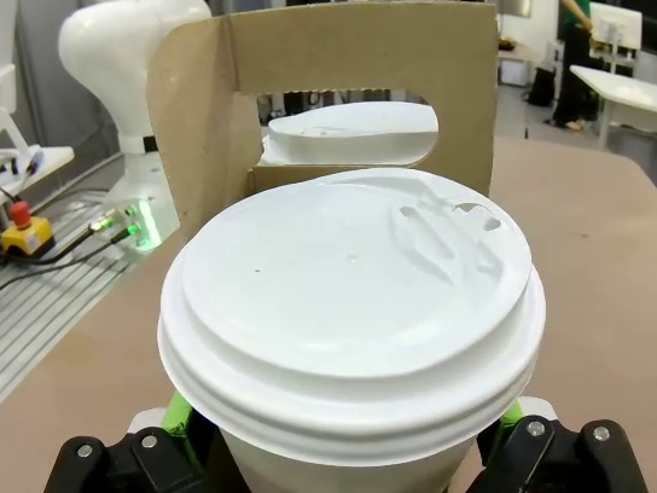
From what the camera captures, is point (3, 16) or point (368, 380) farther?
point (3, 16)

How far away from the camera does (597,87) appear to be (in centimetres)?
121.6

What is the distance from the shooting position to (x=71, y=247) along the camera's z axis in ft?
2.030

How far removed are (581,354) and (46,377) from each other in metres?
0.403

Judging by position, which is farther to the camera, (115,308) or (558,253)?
(558,253)

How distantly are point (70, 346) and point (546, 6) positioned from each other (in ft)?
19.897

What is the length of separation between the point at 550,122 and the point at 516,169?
3527 mm

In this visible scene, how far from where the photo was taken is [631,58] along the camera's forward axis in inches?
139.48

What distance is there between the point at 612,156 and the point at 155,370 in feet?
2.431

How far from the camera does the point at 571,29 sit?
307.9 cm

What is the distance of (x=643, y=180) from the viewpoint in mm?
545

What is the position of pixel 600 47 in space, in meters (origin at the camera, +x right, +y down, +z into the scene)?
(2.826, -2.040, 3.602)

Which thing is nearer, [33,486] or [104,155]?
[33,486]

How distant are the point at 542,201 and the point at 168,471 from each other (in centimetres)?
51.1

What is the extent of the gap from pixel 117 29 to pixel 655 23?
6289 mm

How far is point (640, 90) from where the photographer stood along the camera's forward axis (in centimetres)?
128.2

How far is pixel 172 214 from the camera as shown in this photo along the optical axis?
2.154 feet

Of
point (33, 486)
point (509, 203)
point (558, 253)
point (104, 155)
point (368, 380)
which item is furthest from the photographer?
point (104, 155)

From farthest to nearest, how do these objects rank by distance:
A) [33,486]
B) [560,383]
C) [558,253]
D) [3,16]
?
[3,16]
[558,253]
[560,383]
[33,486]

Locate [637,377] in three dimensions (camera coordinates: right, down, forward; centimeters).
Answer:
(22.5, 9.5, 25.5)

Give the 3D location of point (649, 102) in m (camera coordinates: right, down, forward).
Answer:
(1.056, -0.470, 1.116)

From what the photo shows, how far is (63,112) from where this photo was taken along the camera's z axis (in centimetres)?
290.7

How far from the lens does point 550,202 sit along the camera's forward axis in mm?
487
